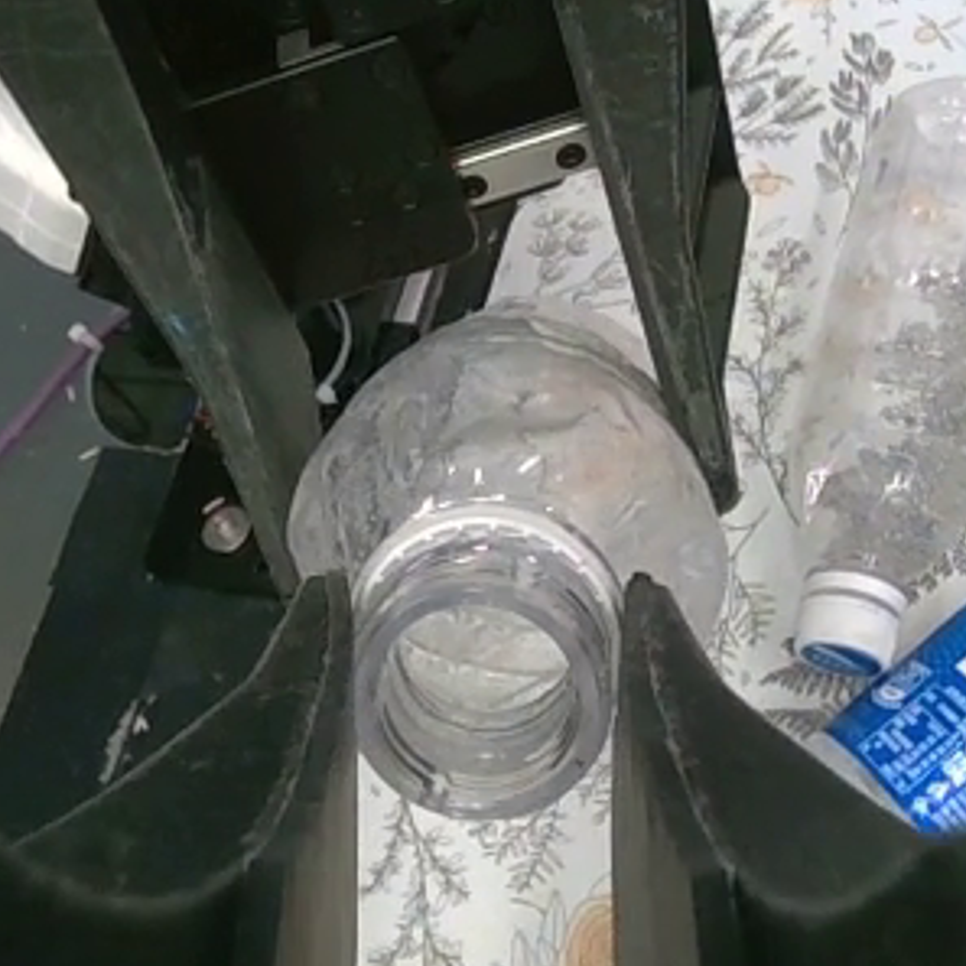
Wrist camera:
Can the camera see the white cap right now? yes
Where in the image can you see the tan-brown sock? not in the image
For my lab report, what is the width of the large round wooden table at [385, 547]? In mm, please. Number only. not in frame
